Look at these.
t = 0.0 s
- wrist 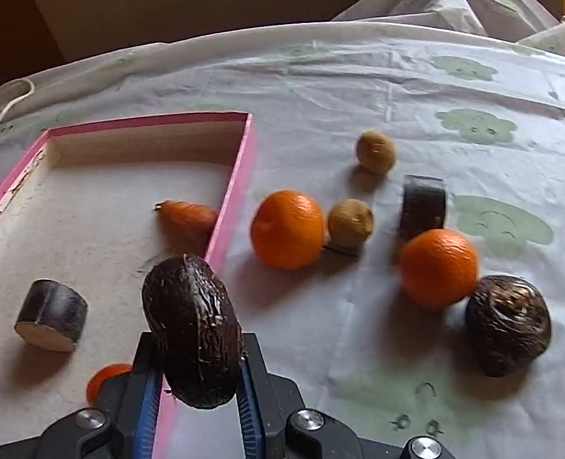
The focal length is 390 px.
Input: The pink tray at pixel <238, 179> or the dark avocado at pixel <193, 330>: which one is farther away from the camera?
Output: The pink tray.
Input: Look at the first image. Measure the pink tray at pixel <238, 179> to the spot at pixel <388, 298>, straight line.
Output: 10.7 centimetres.
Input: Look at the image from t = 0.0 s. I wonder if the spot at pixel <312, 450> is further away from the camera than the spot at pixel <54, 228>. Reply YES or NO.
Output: NO.
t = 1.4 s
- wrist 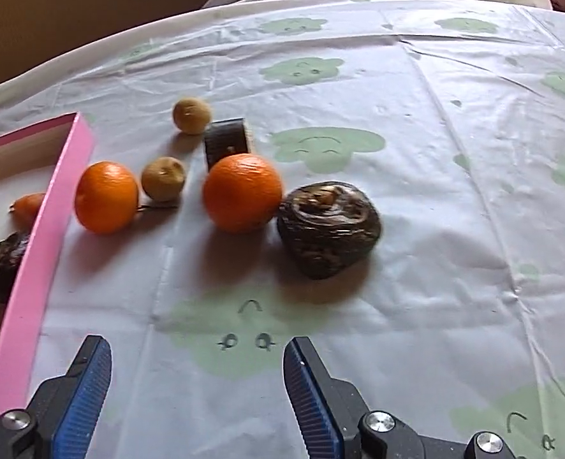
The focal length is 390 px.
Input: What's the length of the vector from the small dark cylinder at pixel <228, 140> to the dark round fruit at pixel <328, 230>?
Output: 8.1 centimetres.
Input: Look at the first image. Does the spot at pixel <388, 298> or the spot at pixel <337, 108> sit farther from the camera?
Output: The spot at pixel <337, 108>.
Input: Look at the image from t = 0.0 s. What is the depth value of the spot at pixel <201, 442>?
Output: 15.0 centimetres.
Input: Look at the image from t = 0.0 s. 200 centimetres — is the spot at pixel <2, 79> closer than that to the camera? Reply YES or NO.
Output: YES.
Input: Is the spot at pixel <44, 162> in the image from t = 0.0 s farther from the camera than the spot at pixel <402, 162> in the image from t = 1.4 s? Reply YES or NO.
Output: YES.
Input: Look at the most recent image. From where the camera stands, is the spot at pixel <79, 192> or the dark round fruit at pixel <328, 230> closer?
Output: The dark round fruit at pixel <328, 230>.
